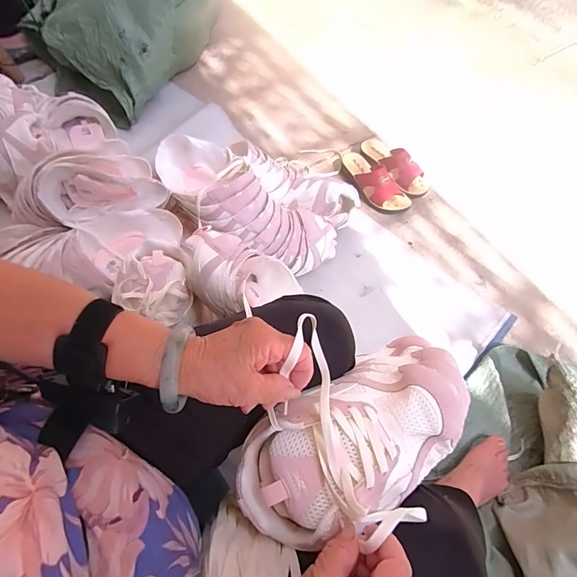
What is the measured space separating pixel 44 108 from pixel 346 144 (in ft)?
2.651

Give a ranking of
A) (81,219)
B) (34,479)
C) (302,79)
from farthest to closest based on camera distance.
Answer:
(302,79) → (81,219) → (34,479)

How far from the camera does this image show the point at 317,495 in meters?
0.306

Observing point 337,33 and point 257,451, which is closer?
point 257,451

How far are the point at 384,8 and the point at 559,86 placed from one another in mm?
751

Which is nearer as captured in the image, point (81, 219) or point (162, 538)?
point (162, 538)

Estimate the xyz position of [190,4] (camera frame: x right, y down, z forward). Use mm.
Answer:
(-293, -850, 1107)

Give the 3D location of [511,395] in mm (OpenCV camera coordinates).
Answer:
(452, 218, 756)

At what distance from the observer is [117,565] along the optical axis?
0.775ft

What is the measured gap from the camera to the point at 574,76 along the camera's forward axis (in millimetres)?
1295

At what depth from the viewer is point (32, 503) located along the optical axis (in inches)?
7.50

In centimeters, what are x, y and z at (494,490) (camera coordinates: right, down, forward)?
(36.1, 35.6, 65.1)

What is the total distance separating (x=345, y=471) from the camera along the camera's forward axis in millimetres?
310

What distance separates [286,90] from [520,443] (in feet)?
3.839

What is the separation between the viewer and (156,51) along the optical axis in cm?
97.8

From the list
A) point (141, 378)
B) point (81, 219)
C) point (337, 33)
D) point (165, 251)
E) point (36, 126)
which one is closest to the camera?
point (141, 378)

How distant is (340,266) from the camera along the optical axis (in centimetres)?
88.3

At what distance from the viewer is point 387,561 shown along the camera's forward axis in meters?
0.246

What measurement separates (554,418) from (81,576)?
0.743 metres

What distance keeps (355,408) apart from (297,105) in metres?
1.092

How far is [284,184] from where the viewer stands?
0.839 metres

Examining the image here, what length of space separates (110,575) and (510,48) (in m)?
1.824
